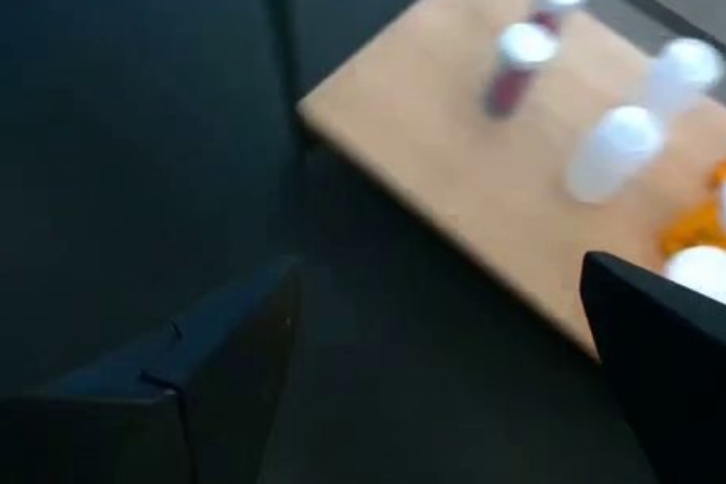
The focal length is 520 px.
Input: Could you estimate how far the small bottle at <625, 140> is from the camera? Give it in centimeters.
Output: 25.9
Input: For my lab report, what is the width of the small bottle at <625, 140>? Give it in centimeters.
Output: 3.0
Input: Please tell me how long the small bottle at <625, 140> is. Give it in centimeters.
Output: 6.3
